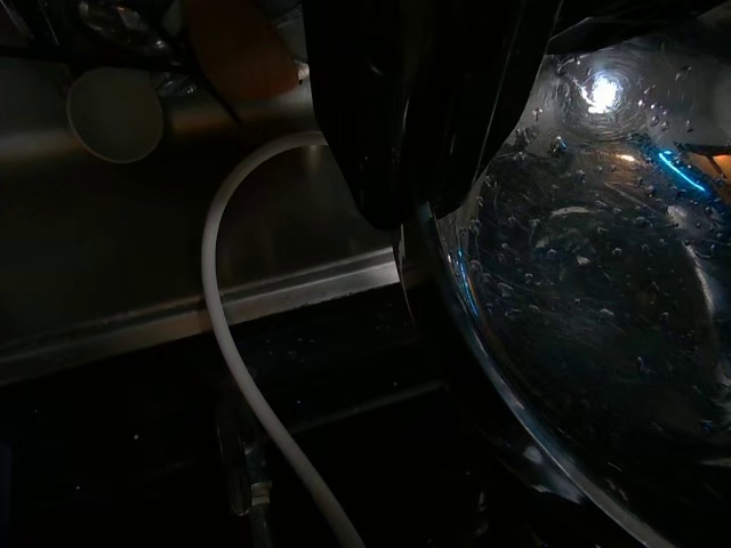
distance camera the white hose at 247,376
12.7 in

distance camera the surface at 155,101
15.2 in

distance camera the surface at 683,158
6.4 in

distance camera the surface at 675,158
6.4 in

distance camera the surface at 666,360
6.3 in

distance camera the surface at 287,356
15.7 in

